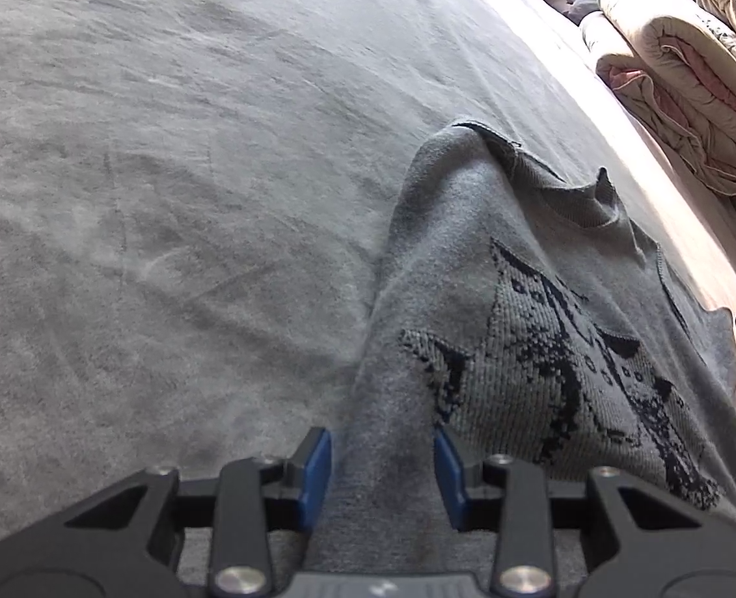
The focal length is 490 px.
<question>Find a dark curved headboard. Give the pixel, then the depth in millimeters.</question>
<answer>I don't see a dark curved headboard.</answer>
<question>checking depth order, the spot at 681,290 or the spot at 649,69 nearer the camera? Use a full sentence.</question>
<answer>Depth-wise, of the spot at 681,290 and the spot at 649,69, the nearer is the spot at 681,290.</answer>
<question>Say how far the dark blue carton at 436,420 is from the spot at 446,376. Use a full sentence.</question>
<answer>This image doesn't seem to have a dark blue carton in it.</answer>
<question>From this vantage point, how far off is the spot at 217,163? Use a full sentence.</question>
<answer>Measured from the camera, the spot at 217,163 is 211 mm away.</answer>
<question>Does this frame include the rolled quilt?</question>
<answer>yes</answer>
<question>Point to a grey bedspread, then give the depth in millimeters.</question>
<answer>127,139, 193 mm</answer>
